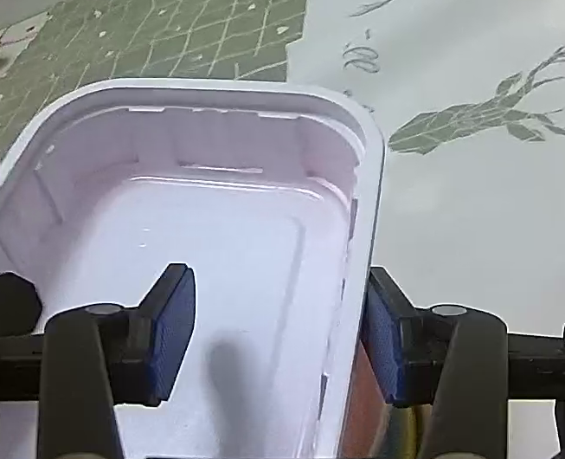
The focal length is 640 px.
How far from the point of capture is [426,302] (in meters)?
0.329

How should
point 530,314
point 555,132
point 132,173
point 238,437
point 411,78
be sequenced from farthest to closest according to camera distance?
1. point 411,78
2. point 555,132
3. point 530,314
4. point 132,173
5. point 238,437

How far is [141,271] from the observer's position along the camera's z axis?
18.4 centimetres

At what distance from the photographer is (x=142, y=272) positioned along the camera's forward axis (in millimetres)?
184

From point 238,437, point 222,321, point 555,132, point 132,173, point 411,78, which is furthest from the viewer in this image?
point 411,78

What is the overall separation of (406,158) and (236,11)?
1.317ft

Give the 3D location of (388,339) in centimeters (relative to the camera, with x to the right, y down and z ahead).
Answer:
(1.7, 1.8, 10.5)

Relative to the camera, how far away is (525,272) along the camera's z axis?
1.026 feet

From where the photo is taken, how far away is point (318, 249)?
0.181 m

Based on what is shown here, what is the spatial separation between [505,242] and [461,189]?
0.175 ft

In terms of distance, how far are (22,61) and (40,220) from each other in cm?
87.6

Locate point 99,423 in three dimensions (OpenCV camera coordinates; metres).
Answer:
(-0.020, 0.022, 0.069)

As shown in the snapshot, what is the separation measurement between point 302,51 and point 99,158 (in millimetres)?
379

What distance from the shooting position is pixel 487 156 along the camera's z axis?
38.0 centimetres

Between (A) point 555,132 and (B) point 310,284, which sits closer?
(B) point 310,284

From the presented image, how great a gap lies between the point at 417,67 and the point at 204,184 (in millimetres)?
319

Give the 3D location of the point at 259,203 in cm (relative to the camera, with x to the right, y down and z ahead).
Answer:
(-0.7, -0.8, 19.3)

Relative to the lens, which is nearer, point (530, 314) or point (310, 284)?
point (310, 284)

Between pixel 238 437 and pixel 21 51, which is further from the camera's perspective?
pixel 21 51

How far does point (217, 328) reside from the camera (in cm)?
17.2

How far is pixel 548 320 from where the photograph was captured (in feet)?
0.940

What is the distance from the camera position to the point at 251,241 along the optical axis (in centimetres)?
18.6

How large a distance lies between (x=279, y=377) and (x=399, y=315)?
0.207 feet
